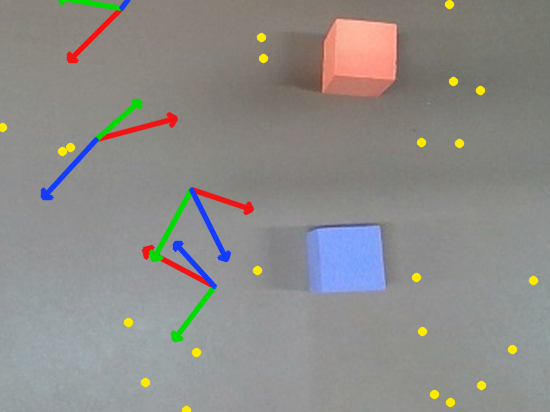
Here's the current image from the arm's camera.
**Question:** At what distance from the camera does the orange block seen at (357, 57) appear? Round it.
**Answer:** That's 61cm.

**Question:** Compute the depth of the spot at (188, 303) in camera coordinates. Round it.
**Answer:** Roughly 61cm from the viewpoint.

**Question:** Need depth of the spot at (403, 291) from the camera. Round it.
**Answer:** 64cm, roughly.

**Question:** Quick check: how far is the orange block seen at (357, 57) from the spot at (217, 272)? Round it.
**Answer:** That's roughly 26cm.

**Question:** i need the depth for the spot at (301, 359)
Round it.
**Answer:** That's 62cm.

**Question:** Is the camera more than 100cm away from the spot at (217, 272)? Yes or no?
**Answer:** No

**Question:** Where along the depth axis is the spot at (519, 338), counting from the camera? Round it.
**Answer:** 65cm, roughly.

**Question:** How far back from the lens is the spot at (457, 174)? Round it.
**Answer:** That's 67cm.

